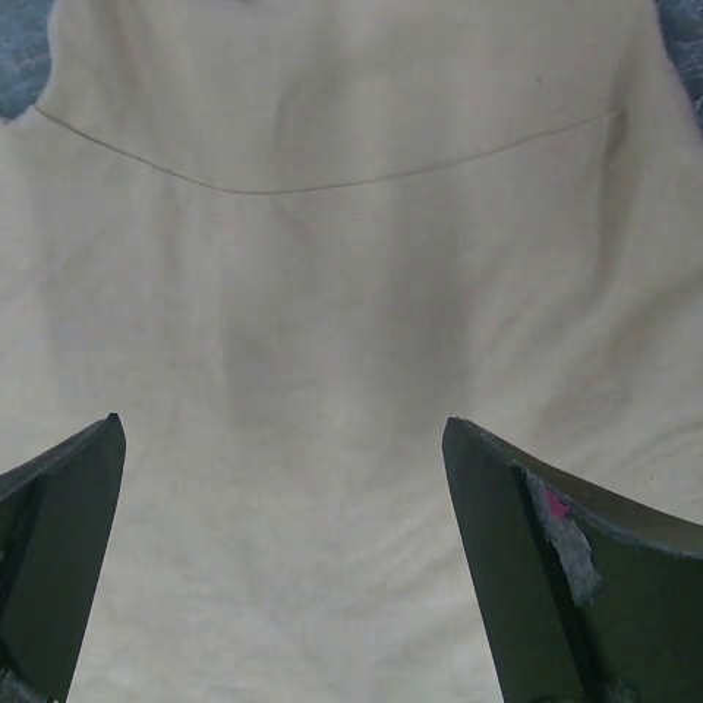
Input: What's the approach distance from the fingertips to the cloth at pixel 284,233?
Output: The cloth at pixel 284,233 is 3.2 in ahead.
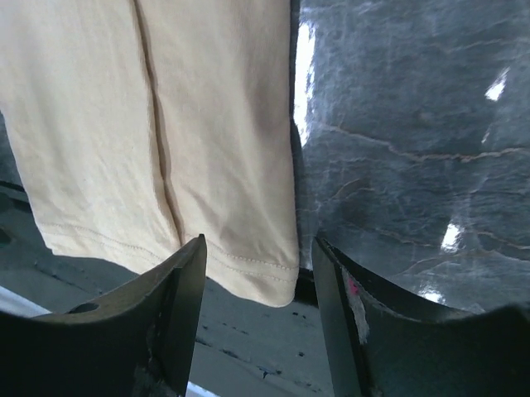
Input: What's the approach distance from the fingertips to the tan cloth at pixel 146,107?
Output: The tan cloth at pixel 146,107 is 2.1 in ahead.
